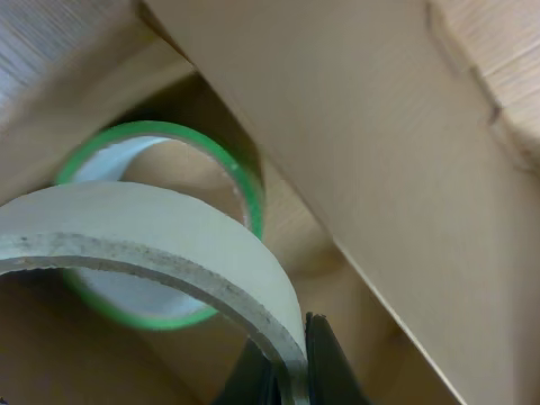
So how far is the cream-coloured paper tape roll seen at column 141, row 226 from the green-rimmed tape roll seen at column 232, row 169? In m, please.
0.089 m.
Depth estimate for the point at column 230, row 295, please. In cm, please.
7.0 cm.
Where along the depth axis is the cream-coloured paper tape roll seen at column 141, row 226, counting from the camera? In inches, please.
2.8 in.
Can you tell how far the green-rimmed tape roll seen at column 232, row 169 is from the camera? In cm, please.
15.8 cm.
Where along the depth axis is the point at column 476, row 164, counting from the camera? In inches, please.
6.3 in.
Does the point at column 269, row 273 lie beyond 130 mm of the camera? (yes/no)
No.
